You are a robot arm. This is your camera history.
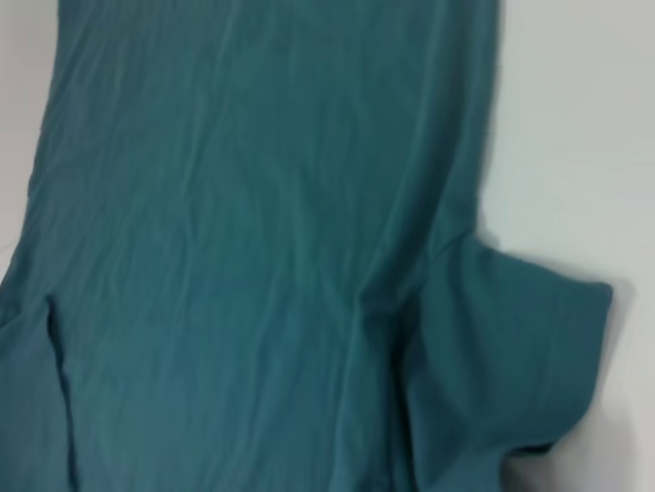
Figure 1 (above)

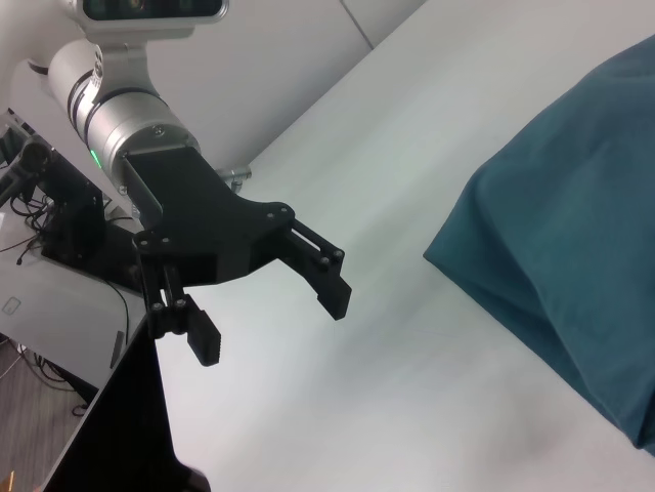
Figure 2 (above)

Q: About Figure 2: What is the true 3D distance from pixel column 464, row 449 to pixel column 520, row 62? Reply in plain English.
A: In the real scene, pixel column 464, row 449 and pixel column 520, row 62 are separated by 37.2 centimetres, point to point.
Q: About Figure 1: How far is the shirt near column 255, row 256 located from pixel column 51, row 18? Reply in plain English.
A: Between the shirt near column 255, row 256 and pixel column 51, row 18, the distance is 57.1 centimetres.
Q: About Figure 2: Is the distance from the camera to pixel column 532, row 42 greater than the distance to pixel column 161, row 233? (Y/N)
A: Y
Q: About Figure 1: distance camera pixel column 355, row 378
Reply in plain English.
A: The camera sees pixel column 355, row 378 at a depth of 32.7 centimetres.
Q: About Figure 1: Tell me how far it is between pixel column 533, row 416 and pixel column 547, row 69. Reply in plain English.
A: A straight line from pixel column 533, row 416 to pixel column 547, row 69 would be 17.2 centimetres long.
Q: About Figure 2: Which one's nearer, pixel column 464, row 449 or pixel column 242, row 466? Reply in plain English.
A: Weighing pixel column 464, row 449 against pixel column 242, row 466 for camera distance, the nearer is pixel column 464, row 449.
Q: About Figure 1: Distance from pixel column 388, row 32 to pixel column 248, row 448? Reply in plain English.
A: The actual distance between pixel column 248, row 448 and pixel column 388, row 32 is close to 26.9 centimetres.
